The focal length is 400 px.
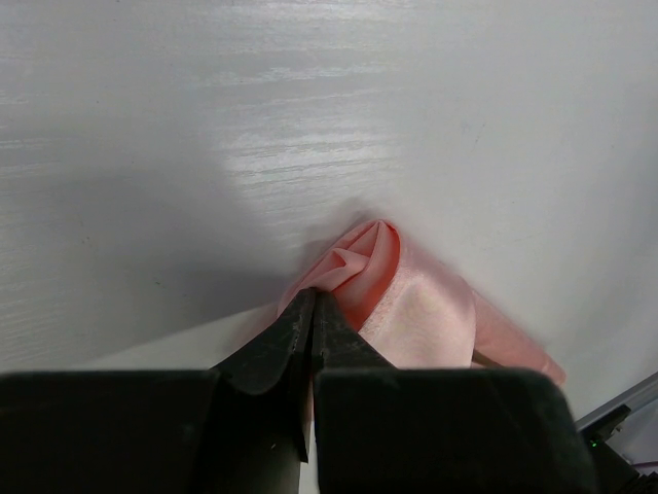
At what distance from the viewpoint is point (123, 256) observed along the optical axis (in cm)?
11.2

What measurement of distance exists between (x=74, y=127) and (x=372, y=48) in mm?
80

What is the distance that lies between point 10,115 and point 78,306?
5.3cm

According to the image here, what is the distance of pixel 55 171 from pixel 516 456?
4.20 inches

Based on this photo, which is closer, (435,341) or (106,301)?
(106,301)

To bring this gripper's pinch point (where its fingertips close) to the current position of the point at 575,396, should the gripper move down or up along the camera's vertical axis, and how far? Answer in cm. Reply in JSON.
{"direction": "down", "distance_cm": 13.8}

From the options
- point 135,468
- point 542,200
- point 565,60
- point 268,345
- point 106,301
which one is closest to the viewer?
point 135,468

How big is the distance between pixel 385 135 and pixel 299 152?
1.21 inches

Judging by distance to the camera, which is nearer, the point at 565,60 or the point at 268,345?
the point at 268,345

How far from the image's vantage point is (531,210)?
0.197 metres

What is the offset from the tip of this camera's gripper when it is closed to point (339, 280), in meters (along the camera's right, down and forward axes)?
(0.008, -0.007, -0.015)

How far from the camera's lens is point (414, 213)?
15.9 centimetres

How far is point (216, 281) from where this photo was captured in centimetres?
13.1

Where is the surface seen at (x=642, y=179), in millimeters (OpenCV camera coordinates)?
(185, -44, 237)

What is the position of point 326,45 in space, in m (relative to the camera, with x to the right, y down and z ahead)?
(-0.001, -0.056, 0.108)

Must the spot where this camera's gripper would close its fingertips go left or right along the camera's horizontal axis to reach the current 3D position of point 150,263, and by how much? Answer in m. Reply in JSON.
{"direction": "left", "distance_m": 0.047}

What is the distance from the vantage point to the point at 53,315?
11.1cm

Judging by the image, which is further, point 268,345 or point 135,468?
point 268,345

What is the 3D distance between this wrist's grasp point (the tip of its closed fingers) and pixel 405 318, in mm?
35

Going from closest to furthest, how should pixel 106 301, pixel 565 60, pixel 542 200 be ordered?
pixel 106 301
pixel 565 60
pixel 542 200

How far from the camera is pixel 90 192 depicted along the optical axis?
3.90 inches

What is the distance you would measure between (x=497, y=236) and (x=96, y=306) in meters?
0.170

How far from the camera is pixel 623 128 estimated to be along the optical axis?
19.8cm

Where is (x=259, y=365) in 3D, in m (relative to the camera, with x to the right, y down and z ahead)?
(-0.014, 0.022, 0.079)

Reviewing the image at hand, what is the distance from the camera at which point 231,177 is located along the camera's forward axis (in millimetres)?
115

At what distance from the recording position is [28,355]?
0.372ft

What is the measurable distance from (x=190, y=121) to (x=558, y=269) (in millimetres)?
230
